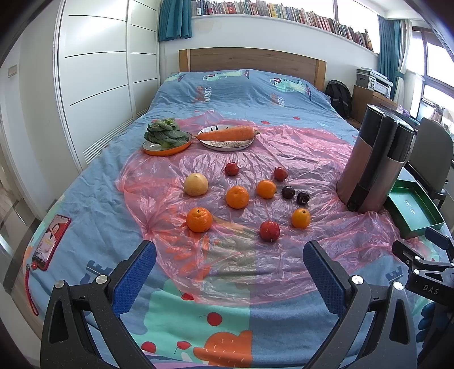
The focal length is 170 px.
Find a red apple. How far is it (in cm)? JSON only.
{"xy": [270, 231], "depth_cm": 27.2}
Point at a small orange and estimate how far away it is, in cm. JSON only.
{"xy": [199, 219], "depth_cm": 28.4}
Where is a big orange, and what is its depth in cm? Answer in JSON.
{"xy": [265, 188], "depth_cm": 35.2}
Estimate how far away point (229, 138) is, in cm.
53.5
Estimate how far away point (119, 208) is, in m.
0.326
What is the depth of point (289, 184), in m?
0.389
